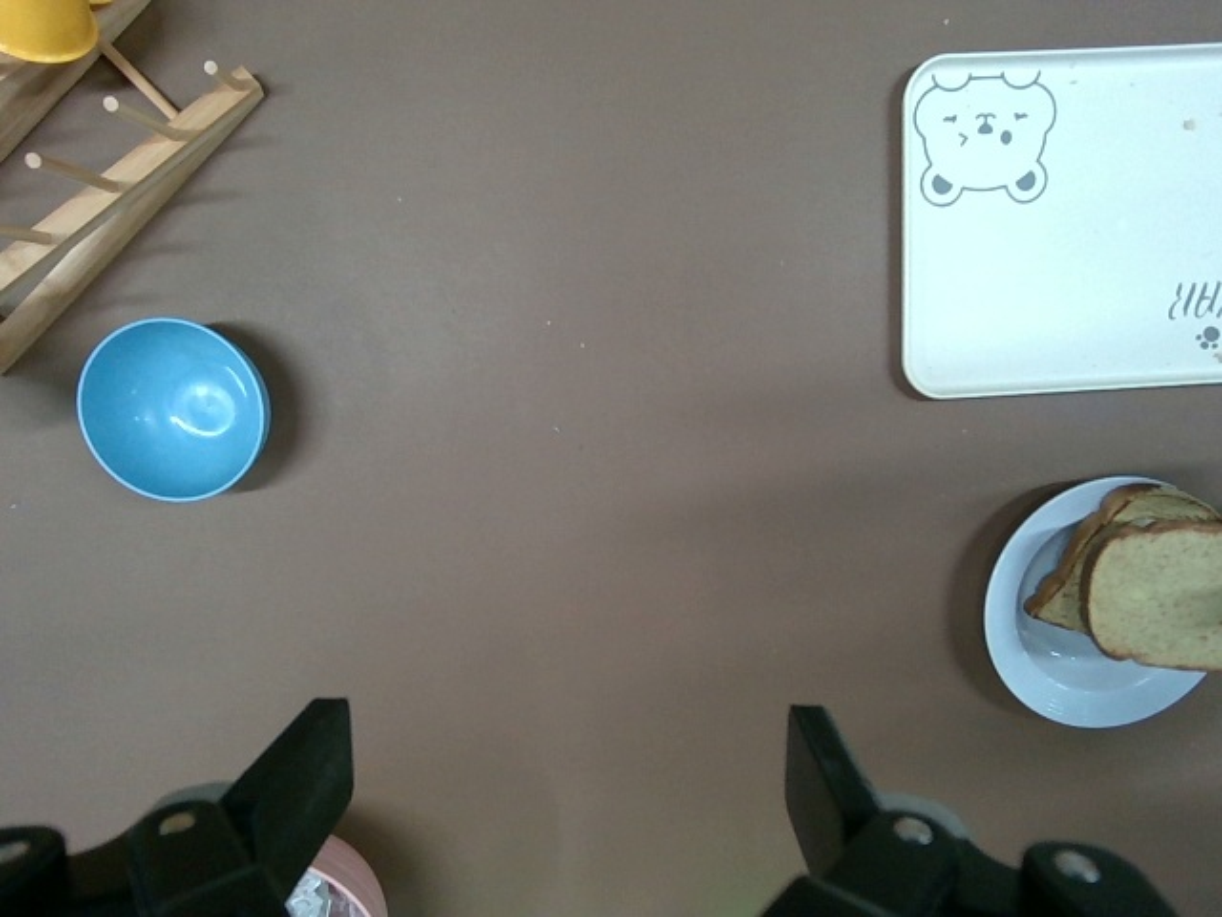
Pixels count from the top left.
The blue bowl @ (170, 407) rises 0.050 m from the work surface.
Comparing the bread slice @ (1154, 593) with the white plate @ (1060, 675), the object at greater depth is the white plate.
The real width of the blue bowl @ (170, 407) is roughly 0.134 m.
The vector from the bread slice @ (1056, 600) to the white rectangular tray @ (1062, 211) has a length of 0.317 m.
